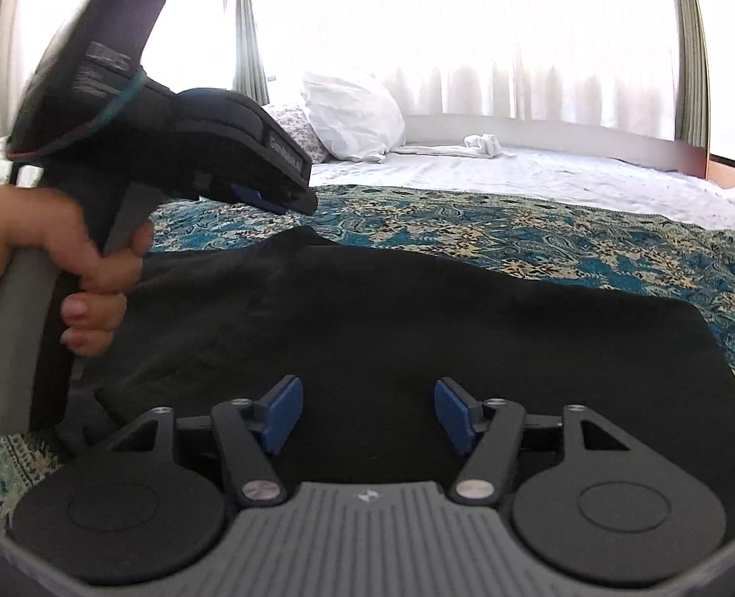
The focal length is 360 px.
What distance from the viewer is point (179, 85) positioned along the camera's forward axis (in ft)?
4.682

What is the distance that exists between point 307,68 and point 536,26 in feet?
3.575

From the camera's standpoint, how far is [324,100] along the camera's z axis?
1.011m

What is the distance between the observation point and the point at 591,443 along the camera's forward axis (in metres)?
0.073

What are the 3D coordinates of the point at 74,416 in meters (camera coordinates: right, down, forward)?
(-0.158, 0.065, 0.144)

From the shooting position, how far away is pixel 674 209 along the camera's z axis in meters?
0.515

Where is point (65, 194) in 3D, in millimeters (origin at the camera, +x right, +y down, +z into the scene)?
(-110, -37, 95)

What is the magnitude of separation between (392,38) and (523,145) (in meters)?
0.801

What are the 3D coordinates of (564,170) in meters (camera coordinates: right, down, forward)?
(0.559, -0.363, 0.890)

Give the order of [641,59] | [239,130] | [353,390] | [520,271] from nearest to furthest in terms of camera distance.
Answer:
[239,130] → [353,390] → [520,271] → [641,59]

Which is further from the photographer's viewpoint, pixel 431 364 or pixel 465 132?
pixel 465 132

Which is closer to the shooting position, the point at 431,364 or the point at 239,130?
the point at 239,130

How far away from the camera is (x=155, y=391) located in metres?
0.146

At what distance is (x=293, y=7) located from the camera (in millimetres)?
1453

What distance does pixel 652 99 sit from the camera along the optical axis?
1.108 m

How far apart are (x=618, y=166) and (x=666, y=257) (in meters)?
1.045

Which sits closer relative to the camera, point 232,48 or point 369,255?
point 369,255

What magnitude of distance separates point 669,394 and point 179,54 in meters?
2.100

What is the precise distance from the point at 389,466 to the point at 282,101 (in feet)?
4.616

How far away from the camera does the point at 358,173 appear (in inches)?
32.72

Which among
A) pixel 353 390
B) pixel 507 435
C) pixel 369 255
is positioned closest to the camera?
pixel 507 435

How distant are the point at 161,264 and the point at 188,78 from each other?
175.5 centimetres

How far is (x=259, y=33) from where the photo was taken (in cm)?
151.9
